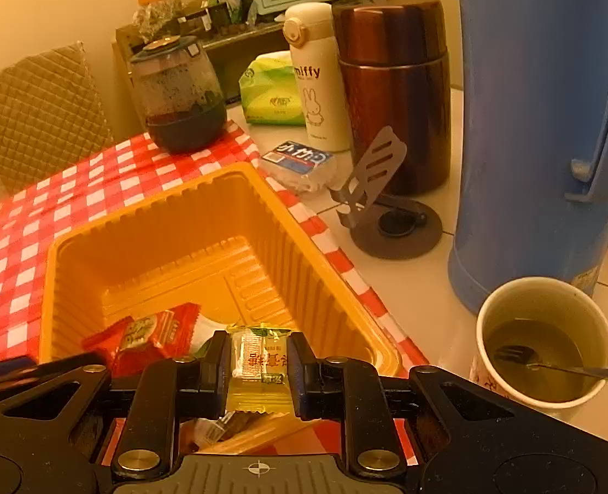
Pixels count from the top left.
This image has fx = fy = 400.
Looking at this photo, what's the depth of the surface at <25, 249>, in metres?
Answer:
0.465 m
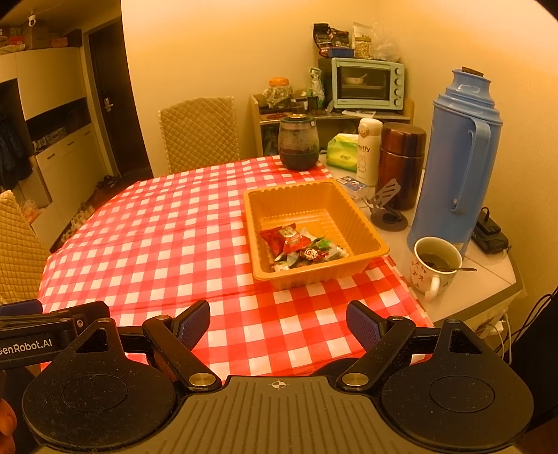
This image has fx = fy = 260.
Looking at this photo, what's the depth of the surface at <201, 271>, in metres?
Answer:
0.475 m
